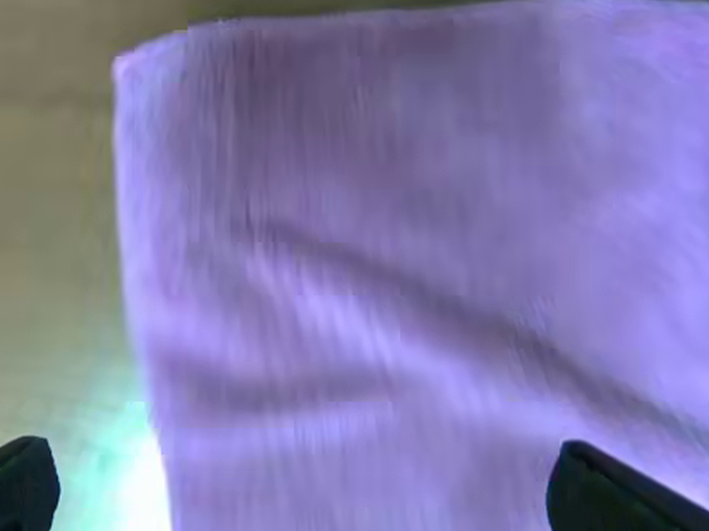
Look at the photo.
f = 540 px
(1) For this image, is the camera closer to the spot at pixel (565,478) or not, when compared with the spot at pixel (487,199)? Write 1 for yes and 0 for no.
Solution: 1
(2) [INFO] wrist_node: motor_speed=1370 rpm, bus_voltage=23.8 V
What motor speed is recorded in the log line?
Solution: 1370 rpm
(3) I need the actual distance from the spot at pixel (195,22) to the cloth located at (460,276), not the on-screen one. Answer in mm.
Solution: ~145 mm
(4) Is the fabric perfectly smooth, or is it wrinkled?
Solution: Wrinkled
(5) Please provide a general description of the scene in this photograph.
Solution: A purple piece of fabric lies on a brownish-grey surface and fills most of the view. Two dark gripper tips are visible at the lower edge, and a bright, slightly greenish reflection shines on the surface at the lower left. The image is somewhat blurry.
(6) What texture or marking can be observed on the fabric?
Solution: The fabric shows faint, fine lines running along it, together with soft creases.
